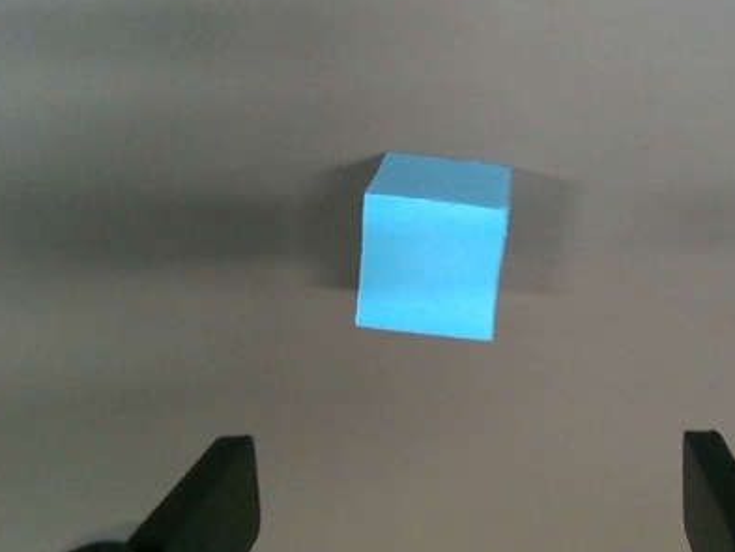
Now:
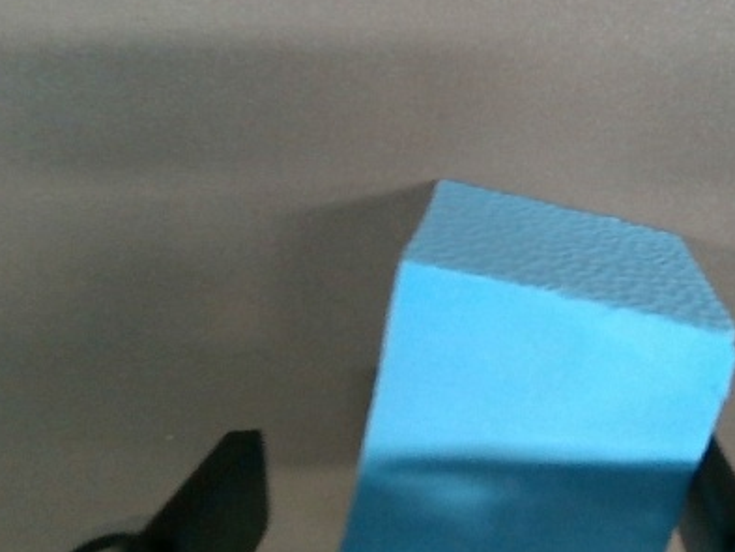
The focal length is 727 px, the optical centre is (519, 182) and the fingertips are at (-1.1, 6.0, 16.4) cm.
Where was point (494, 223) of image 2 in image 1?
[413, 170]
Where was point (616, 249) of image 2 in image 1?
[468, 177]
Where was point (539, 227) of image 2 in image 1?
[434, 170]
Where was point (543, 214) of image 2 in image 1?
[438, 163]
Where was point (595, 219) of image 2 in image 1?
[464, 163]
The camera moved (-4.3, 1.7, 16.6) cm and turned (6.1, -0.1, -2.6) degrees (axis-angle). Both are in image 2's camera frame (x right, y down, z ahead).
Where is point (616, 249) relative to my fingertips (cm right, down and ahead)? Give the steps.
Same point in image 1: (468, 177)
Lens distortion: small
With the camera's turn undone = (468, 177) rotated by (-6.1, 0.1, 2.6) degrees = (468, 252)
Shift in x = 468 - 616 = -148 px
Pixels from centre = 468 - 519 = -51 px
Depth = (focal length * move right - pixels from centre * move ahead) / shift = (727 * (-4.3) - (-51) * 16.6) / (-148) = (-3126.1 - (-846.6)) / (-148) = -2279.5 / (-148) = 15.4 cm
Right of the camera = (x - centre x) * depth / focal length = (616 - 519) * 15.4 / 727 = 2.1 cm
Down from the camera = (y - centre y) * depth / focal length = (249 - 182) * 15.4 / 727 = 1.4 cm
Offset = (right, down, depth) - fingertips = (2.1, 1.4, 15.4) - (-1.1, 6.0, 16.4) = (3.2, -4.6, -1.0) cm
Would closing now pinch that exact spot? no
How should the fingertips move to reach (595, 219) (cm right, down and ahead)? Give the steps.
Same point in image 1: (464, 163)
Lens distortion: small
With the camera's turn undone = (464, 163) rotated by (-6.1, 0.1, 2.6) degrees = (464, 238)
Shift in x = 464 - 595 = -131 px
Pixels from centre = 464 - 519 = -55 px
Depth = (focal length * move right - pixels from centre * move ahead) / shift = (727 * (-4.3) - (-55) * 16.6) / (-131) = (-3126.1 - (-913)) / (-131) = -2213.1 / (-131) = 16.9 cm
Right of the camera = (x - centre x) * depth / focal length = (595 - 519) * 16.9 / 727 = 1.8 cm
Down from the camera = (y - centre y) * depth / focal length = (219 - 182) * 16.9 / 727 = 0.9 cm
Offset = (right, down, depth) - fingertips = (1.8, 0.9, 16.9) - (-1.1, 6.0, 16.4) = (2.9, -5.1, 0.5) cm
Would closing now pinch that exact spot? no
